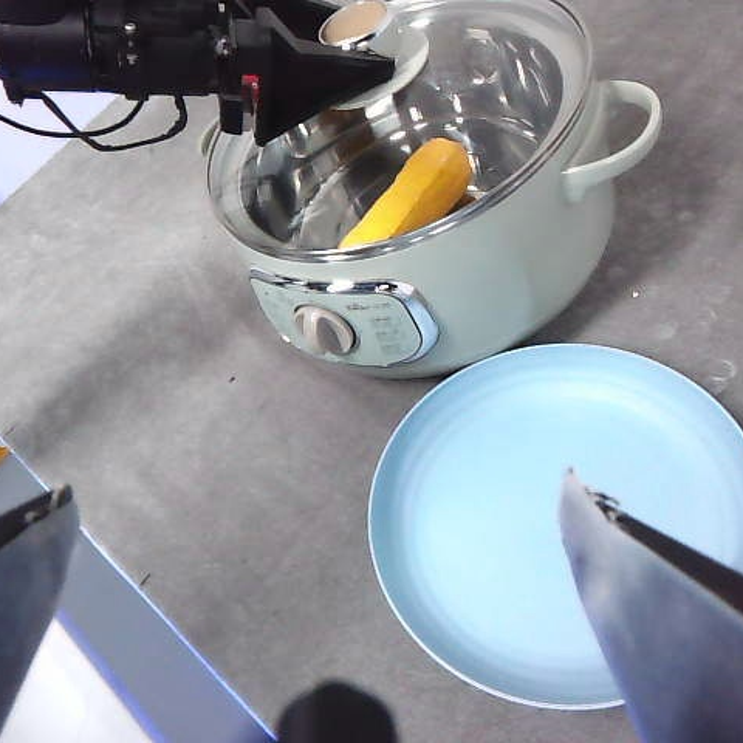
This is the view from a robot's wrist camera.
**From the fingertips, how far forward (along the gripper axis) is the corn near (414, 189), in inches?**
About 13.9in.

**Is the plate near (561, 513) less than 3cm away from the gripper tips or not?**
No.

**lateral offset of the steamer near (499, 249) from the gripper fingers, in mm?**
94mm to the right.

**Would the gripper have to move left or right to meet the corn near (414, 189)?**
Right.

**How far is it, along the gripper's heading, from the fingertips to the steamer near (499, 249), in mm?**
About 255mm.

